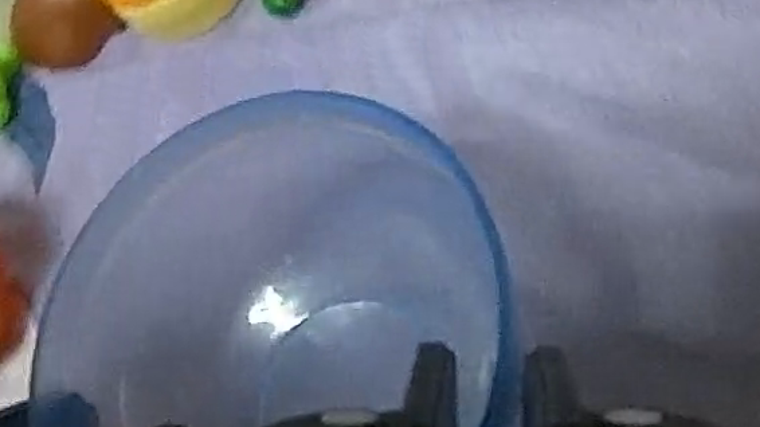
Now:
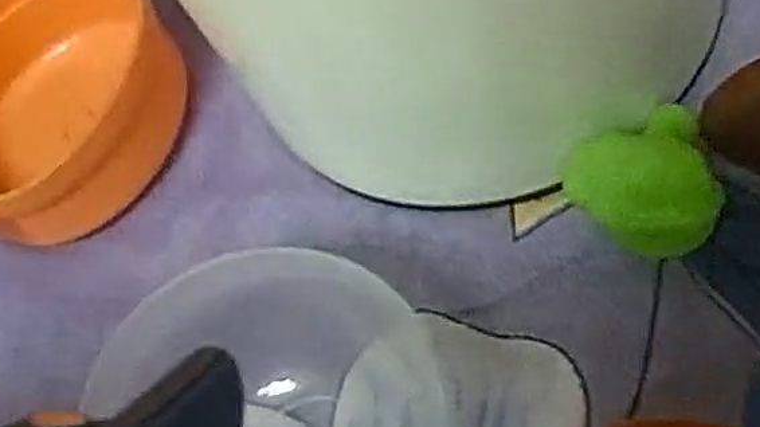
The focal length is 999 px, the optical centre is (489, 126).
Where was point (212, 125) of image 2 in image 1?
out of view
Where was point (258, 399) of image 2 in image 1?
out of view
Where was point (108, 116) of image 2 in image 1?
out of view
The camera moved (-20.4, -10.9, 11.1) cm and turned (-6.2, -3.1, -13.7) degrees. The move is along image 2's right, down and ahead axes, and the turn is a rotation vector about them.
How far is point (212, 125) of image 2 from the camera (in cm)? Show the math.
Match in image 1: out of view, so can't triangulate
Estimated depth ≈ 29.9 cm
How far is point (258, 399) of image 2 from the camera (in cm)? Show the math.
Match in image 1: out of view, so can't triangulate
Estimated depth ≈ 24.7 cm
